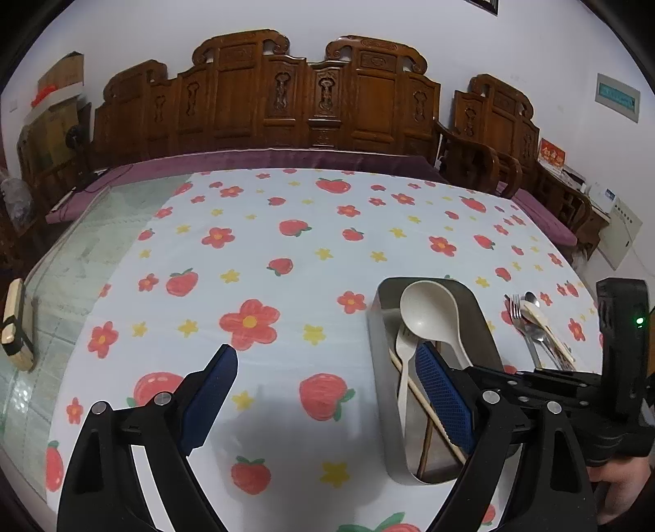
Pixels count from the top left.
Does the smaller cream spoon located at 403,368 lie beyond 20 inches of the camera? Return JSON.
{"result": false}
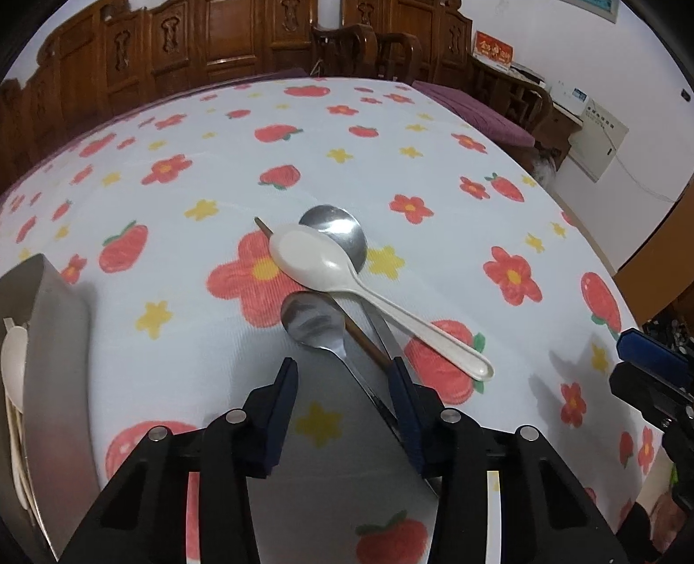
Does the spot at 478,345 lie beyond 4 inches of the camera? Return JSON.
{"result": true}
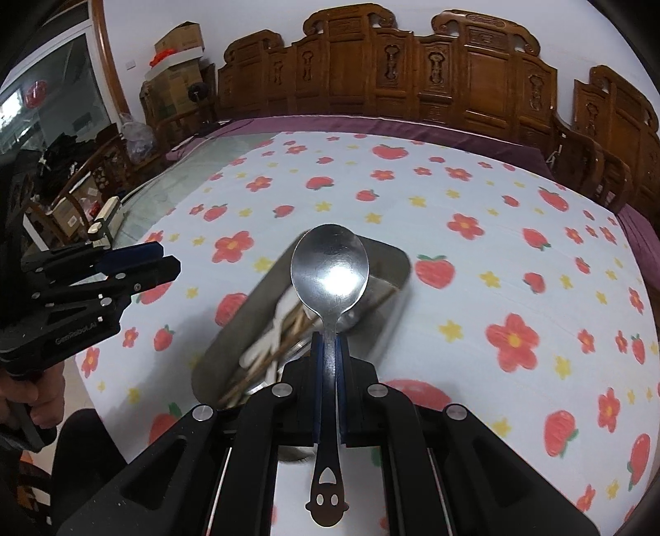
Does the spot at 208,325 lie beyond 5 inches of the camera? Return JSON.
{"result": true}
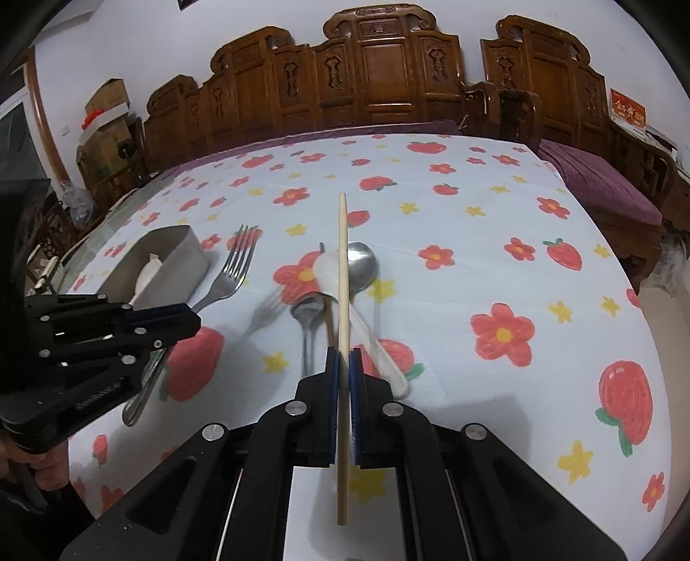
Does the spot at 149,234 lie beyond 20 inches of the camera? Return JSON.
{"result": false}
